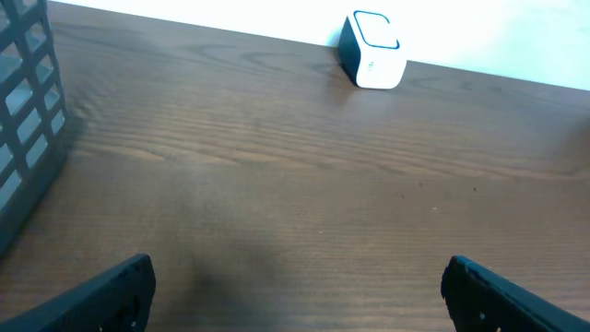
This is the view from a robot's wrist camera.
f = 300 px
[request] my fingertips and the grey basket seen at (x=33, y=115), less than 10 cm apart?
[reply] no
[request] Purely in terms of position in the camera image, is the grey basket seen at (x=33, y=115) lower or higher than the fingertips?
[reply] higher
